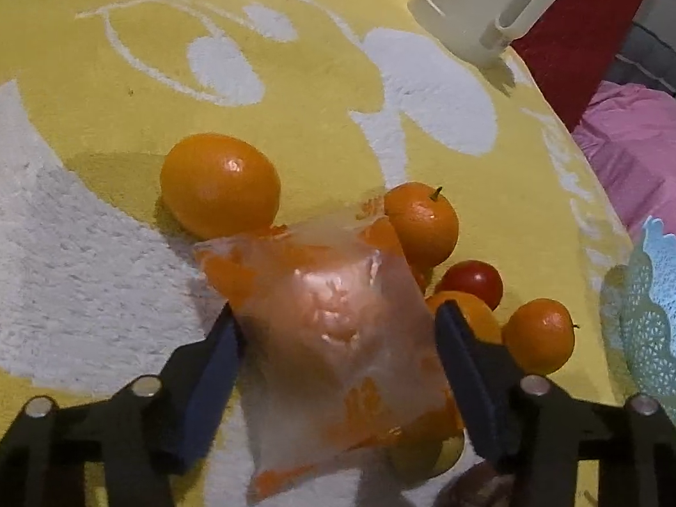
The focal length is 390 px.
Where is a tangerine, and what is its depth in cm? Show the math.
Position in the image: (422, 224)
Endpoints: (406, 182), (443, 261)
Size in pixels = √((443 - 406)² + (261 - 182)²) = 87 px
True size ≈ 3.8 cm
Distance = focal length · true size / size in pixels = 390 · 3.8 / 87 = 17.0 cm
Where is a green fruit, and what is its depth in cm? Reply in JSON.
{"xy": [425, 457], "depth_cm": 11.3}
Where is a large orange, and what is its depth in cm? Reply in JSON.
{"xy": [220, 185], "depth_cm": 12.7}
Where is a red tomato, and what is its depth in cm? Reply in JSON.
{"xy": [473, 284], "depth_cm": 16.7}
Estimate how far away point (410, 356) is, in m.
0.10
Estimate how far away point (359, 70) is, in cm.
26.5
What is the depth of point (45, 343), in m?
0.09
